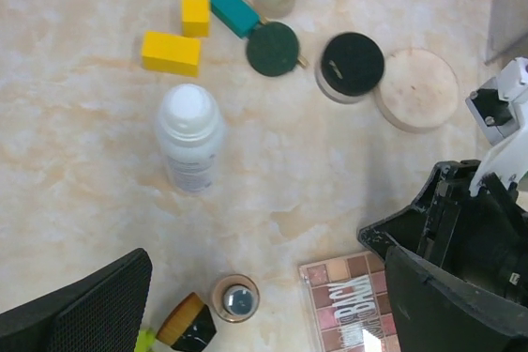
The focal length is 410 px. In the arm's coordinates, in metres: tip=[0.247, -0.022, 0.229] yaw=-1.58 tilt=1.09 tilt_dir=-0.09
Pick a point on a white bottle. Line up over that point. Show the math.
White bottle: at (189, 122)
Going straight down, the gripper lands at: (234, 276)
Offset right in the picture ≈ -0.033 m
Offset up in the picture ≈ 0.078 m
Picture right, in the arm's axes = (cos(yaw), sin(yaw)) = (cos(-1.58), sin(-1.58)) = (-0.009, -1.000)
Picture up, in the arm's axes = (-sin(yaw), cos(yaw)) = (1.000, -0.009)
Move = offset right × picture right + offset up × picture up = -0.033 × (-0.009, -1.000) + 0.078 × (1.000, -0.009) = (0.078, 0.032) m
Goal = tip + move = (0.247, -0.022) + (0.078, 0.032) = (0.325, 0.010) m
Length of the move = √(0.078² + 0.032²) = 0.084 m
Lined up already (within 0.02 m)? 0.084 ≥ 0.02, so no
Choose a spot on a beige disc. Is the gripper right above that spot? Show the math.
Beige disc: at (416, 92)
Going straight down, the gripper lands at: (234, 276)
Offset right in the picture ≈ 0.181 m
Offset up in the picture ≈ 0.184 m
Picture right, in the arm's axes = (cos(yaw), sin(yaw)) = (cos(-1.58), sin(-1.58)) = (-0.009, -1.000)
Picture up, in the arm's axes = (-sin(yaw), cos(yaw)) = (1.000, -0.009)
Move = offset right × picture right + offset up × picture up = 0.181 × (-0.009, -1.000) + 0.184 × (1.000, -0.009) = (0.182, -0.183) m
Goal = tip + move = (0.247, -0.022) + (0.182, -0.183) = (0.429, -0.205) m
Length of the move = √(0.182² + (-0.183)²) = 0.258 m
Lined up (within 0.02 m)? 0.258 ≥ 0.02, so no
